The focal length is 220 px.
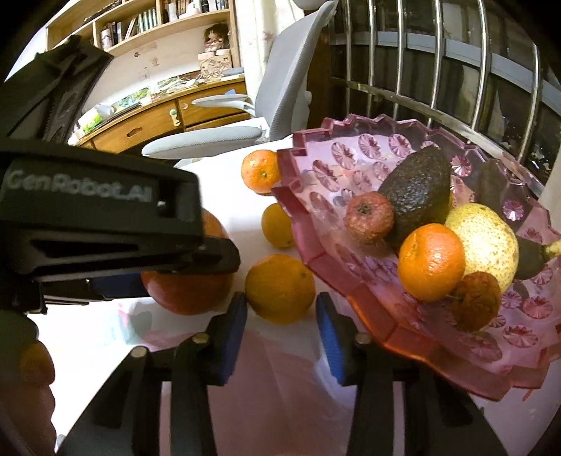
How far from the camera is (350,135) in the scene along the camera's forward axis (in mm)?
188

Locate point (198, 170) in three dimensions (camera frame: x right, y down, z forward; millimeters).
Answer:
(-116, -99, 275)

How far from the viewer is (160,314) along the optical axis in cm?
13.7

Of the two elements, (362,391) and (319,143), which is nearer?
(362,391)

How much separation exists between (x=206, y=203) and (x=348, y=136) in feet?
0.538

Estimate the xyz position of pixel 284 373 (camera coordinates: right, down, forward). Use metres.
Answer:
(0.002, 0.077, 0.108)

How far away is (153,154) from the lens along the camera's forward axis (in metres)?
0.319

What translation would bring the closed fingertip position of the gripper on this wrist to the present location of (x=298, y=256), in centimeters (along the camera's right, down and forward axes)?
(1.2, -2.5, 3.5)

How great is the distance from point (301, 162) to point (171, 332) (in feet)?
0.486

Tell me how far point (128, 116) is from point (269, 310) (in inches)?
43.71

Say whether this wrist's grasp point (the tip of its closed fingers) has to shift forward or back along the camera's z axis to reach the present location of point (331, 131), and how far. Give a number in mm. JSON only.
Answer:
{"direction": "forward", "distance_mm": 48}

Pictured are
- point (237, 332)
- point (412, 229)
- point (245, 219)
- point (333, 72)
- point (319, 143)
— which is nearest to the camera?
point (237, 332)

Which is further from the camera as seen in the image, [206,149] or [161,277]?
[206,149]

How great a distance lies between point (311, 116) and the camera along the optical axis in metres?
0.739

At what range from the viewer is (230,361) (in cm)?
7.5

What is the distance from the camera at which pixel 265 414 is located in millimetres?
92

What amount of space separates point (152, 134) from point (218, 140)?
775 mm

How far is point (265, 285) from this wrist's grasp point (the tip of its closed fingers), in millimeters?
25

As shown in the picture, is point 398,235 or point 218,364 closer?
point 218,364

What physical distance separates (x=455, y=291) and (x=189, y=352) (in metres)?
0.132

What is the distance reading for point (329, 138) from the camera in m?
0.175

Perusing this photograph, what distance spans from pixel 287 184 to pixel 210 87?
0.993 metres

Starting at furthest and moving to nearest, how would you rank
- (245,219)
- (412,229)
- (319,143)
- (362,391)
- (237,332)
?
(245,219)
(319,143)
(412,229)
(237,332)
(362,391)

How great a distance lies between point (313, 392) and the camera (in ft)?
0.324

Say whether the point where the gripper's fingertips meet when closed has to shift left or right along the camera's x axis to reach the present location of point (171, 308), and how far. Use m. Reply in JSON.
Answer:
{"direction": "left", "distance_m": 0.065}

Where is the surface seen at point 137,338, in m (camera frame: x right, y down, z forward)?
(-0.108, 0.073, 0.123)

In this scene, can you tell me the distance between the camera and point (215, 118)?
874 mm
